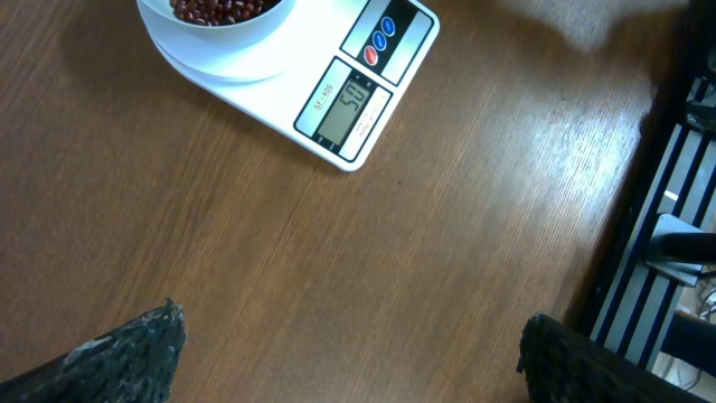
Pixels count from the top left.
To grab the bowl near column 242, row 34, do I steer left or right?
left

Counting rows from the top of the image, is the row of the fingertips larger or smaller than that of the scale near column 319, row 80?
larger

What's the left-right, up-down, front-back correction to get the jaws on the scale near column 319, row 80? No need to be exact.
left: 3 cm, up: 3 cm, forward: 23 cm

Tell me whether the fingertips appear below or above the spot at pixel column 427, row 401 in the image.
above

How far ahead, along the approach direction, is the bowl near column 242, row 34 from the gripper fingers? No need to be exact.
19 cm

